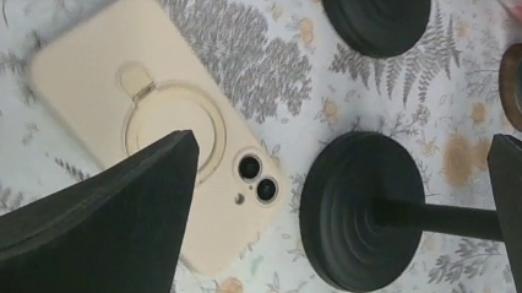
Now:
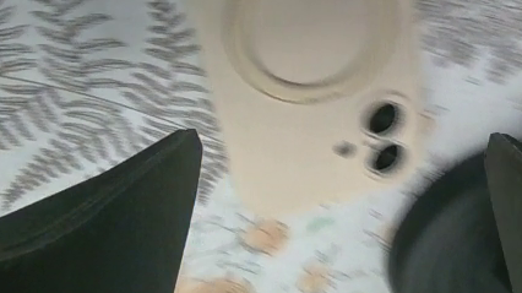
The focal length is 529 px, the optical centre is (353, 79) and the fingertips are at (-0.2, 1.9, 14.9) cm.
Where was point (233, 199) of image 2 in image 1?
[193, 278]
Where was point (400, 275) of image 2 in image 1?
[325, 262]
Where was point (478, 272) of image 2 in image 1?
[364, 224]
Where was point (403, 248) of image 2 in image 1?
[315, 242]
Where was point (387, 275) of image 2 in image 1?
[319, 272]
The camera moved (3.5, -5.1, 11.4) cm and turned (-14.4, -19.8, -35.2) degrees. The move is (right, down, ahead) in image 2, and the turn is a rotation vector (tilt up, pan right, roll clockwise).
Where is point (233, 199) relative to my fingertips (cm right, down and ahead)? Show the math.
Same point in image 1: (193, 278)
Lens distortion: small
Without the rotation = (193, 278) rotated by (14.4, 19.8, 35.2) degrees = (335, 73)
Parallax in y = 73 − 199 = -126 px
Pixels from centre = 73 − 79 = -6 px
Depth = (focal length × move down − pixels from centre × move ahead) / parallax = (529 × (-5.1) − (-6) × 11.4) / (-126) = (-2697.9 − (-68.4)) / (-126) = -2629.5 / (-126) = 20.9 cm
Right of the camera = (x − centre x) × depth / focal length = (233 − 353) × 20.9 / 529 = -4.7 cm
Down from the camera = (y − centre y) × depth / focal length = (199 − 79) × 20.9 / 529 = 4.7 cm
From the fingertips = (right, down, depth) − fingertips = (-4.7, 4.7, 20.9) − (-0.2, 1.9, 14.9) = (-4.5, 2.8, 6.0) cm
Between the fingers? no
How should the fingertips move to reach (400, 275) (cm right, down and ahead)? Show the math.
Same point in image 1: (325, 262)
Lens distortion: small
Without the rotation = (325, 262) rotated by (14.4, 19.8, 35.2) degrees = (439, 137)
Parallax in y = 137 − 275 = -138 px
Pixels from centre = 137 − 79 = 58 px
Depth = (focal length × move down − pixels from centre × move ahead) / parallax = (529 × (-5.1) − 58 × 11.4) / (-138) = (-2697.9 − 661.2) / (-138) = -3359.1 / (-138) = 24.3 cm
Right of the camera = (x − centre x) × depth / focal length = (400 − 353) × 24.3 / 529 = 2.2 cm
Down from the camera = (y − centre y) × depth / focal length = (275 − 79) × 24.3 / 529 = 9.0 cm
From the fingertips = (right, down, depth) − fingertips = (2.2, 9.0, 24.3) − (-0.2, 1.9, 14.9) = (2.4, 7.1, 9.4) cm
Between the fingers? no
